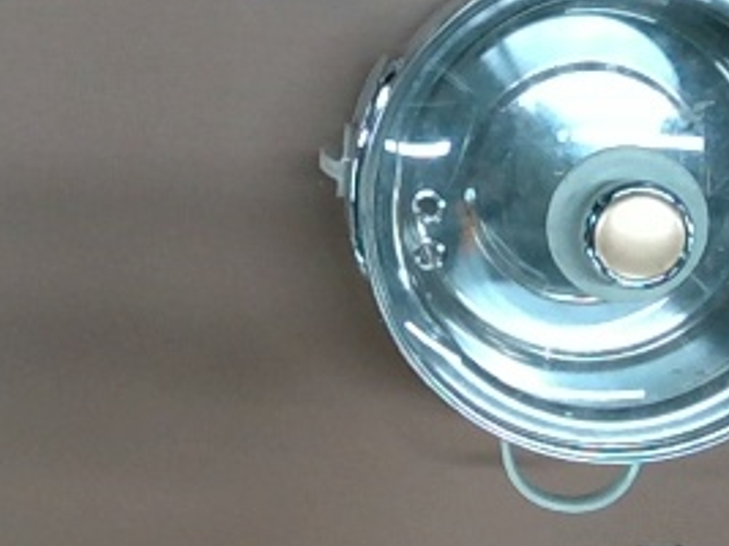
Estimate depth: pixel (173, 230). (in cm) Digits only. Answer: 63.2
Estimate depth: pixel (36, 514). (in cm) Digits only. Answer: 67.7
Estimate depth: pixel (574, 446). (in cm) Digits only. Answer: 50.9
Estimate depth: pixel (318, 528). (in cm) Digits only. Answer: 66.7
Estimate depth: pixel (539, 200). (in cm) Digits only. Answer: 56.6
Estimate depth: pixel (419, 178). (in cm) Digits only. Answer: 49.9
